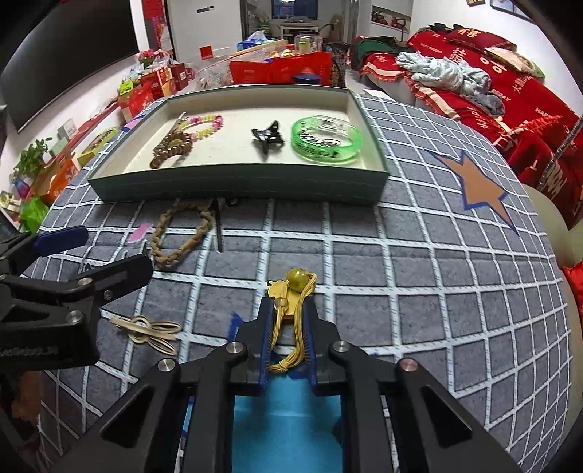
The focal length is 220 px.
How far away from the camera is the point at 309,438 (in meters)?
0.088

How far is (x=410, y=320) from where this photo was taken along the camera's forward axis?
0.123 metres

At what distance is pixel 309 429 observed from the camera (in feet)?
0.299

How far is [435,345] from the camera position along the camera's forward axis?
112 mm

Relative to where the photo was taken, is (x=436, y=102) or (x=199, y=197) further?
(x=436, y=102)

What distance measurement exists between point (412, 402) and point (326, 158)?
0.198 meters

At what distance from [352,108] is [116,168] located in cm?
30.5

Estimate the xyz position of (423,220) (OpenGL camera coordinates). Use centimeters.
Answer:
(11.9, 2.5, -16.6)

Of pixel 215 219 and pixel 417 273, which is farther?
pixel 215 219

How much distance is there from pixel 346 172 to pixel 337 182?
11mm

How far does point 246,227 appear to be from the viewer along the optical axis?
16.2 centimetres

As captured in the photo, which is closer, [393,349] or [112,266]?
[112,266]

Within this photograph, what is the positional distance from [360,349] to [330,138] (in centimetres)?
21.9

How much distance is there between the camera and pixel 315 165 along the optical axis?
145 millimetres

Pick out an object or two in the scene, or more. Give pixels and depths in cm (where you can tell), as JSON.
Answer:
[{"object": "yellow cord bracelet", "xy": [297, 282]}, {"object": "tray", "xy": [237, 189], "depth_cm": 17.0}, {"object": "green bangle", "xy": [325, 140]}]

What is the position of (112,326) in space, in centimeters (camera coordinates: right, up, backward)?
(-12.4, -5.6, -11.9)

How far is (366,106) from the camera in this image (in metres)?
0.298

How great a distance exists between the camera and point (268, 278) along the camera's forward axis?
0.140 metres
